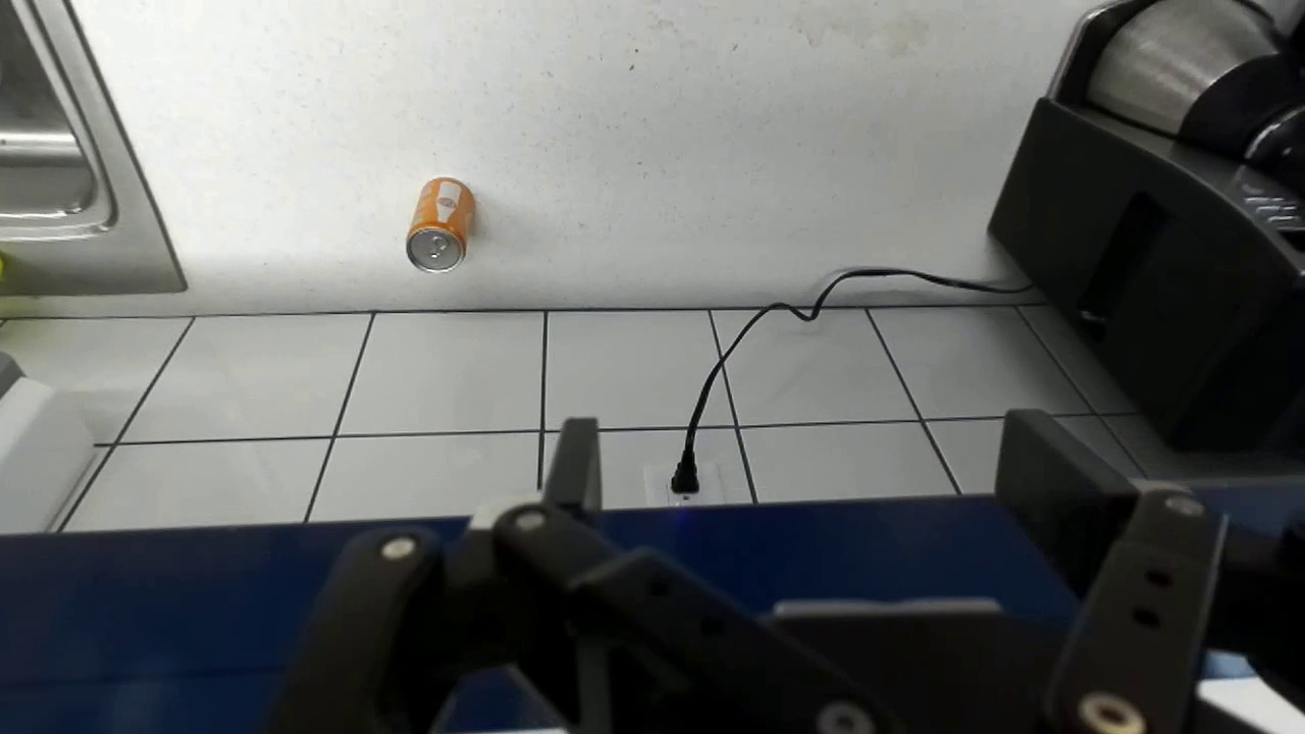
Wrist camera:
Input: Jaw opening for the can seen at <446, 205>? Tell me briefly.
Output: To fit around the can seen at <446, 205>, the fingers should spread 0.053 metres.
